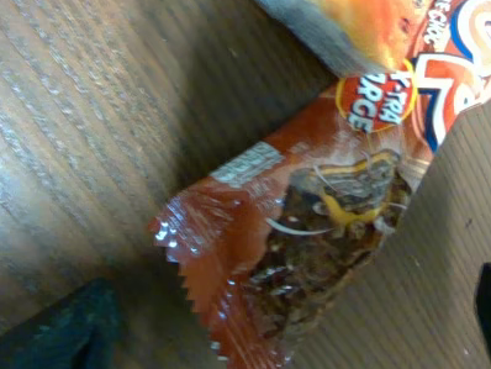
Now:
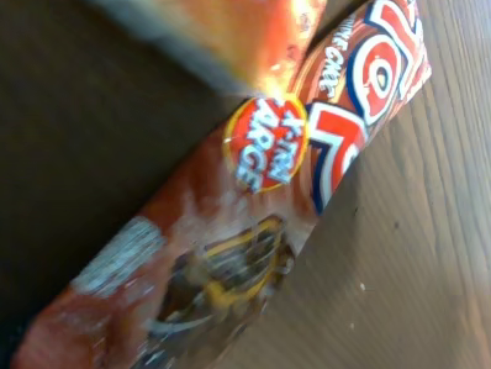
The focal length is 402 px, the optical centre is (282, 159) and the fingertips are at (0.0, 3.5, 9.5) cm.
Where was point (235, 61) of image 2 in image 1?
[352, 26]
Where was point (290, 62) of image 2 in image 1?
[403, 34]
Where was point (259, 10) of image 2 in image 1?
out of view
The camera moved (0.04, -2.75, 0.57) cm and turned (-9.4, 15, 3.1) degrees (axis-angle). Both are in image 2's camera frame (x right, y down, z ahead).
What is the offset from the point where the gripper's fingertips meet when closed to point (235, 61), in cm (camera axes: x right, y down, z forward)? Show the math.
Match in image 1: (352, 26)
Lens distortion: small
With the camera's turn undone = (352, 26) rotated by (9.4, -15, -3.1) degrees = (237, -52)
Parallax in y = -52 - 61 = -113 px
Pixels from centre = -52 - 159 = -211 px
Depth = (focal length * move down - pixels from centre * move ahead) / parallax = (402 * (-2.75) - (-211) * 0.57) / (-113) = (-1105.5 - (-120.27)) / (-113) = -985.23 / (-113) = 8.7 cm
Right of the camera = (x - centre x) * depth / focal length = (235 - 282) * 8.7 / 402 = -1.0 cm
Down from the camera = (y - centre y) * depth / focal length = (61 - 159) * 8.7 / 402 = -2.1 cm
From the fingertips = (right, down, depth) - fingertips = (-1.0, -2.1, 8.7) - (0.0, 3.5, 9.5) = (-1.0, -5.6, -0.8) cm
Between the fingers? no
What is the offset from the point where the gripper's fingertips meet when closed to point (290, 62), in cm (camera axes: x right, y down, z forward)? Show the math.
Match in image 1: (403, 34)
Lens distortion: small
With the camera's turn undone = (403, 34) rotated by (9.4, -15, -3.1) degrees = (290, -40)
Parallax in y = -40 - 62 = -102 px
Pixels from centre = -40 - 159 = -199 px
Depth = (focal length * move down - pixels from centre * move ahead) / parallax = (402 * (-2.75) - (-199) * 0.57) / (-102) = (-1105.5 - (-113.43)) / (-102) = -992.07 / (-102) = 9.7 cm
Right of the camera = (x - centre x) * depth / focal length = (290 - 282) * 9.7 / 402 = 0.2 cm
Down from the camera = (y - centre y) * depth / focal length = (62 - 159) * 9.7 / 402 = -2.3 cm
From the fingertips = (right, down, depth) - fingertips = (0.2, -2.3, 9.7) - (0.0, 3.5, 9.5) = (0.2, -5.8, 0.2) cm
Between the fingers? no
